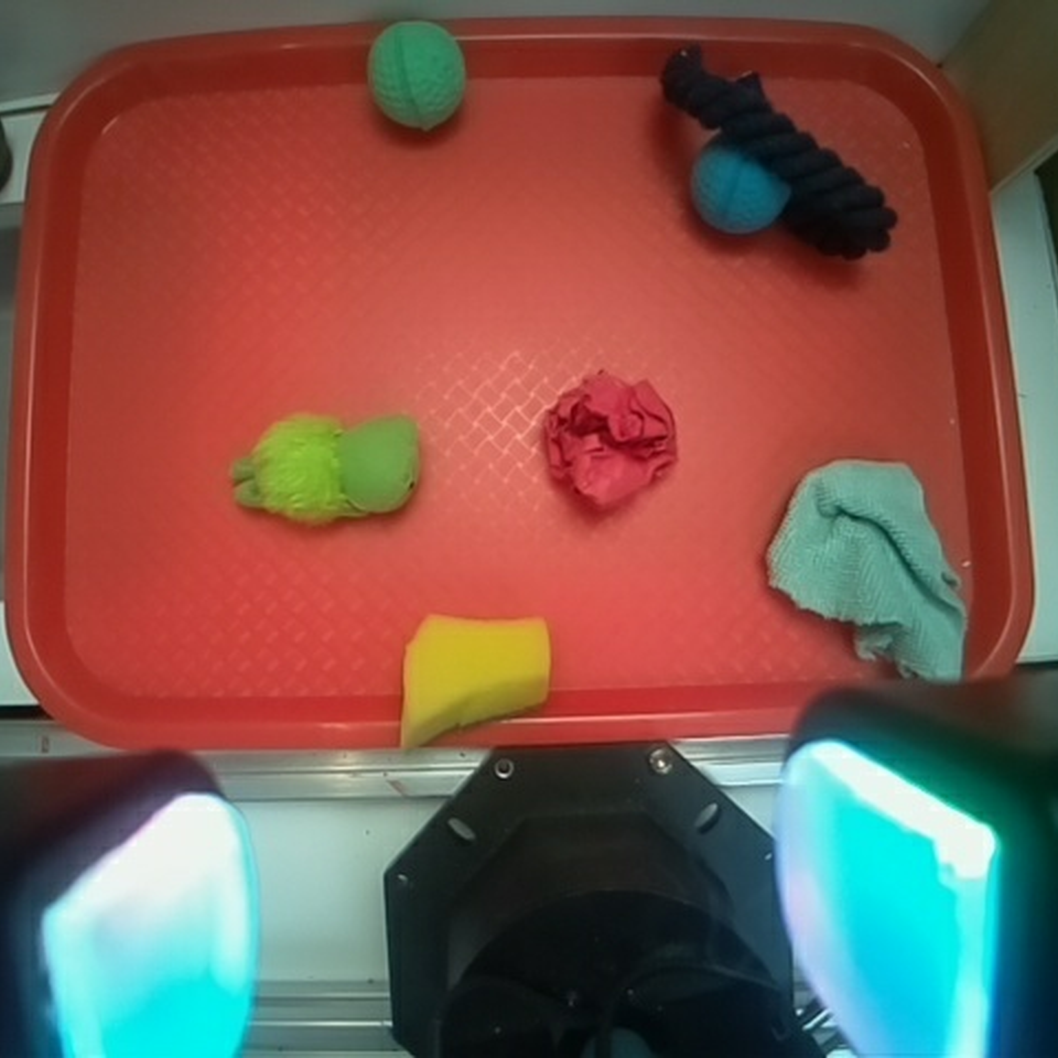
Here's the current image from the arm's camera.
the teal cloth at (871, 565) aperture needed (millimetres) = 71
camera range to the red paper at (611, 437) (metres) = 0.262
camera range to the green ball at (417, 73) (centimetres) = 29.0
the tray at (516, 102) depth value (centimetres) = 31.4
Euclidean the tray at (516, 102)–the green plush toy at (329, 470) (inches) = 7.3
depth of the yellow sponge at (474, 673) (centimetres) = 27.3
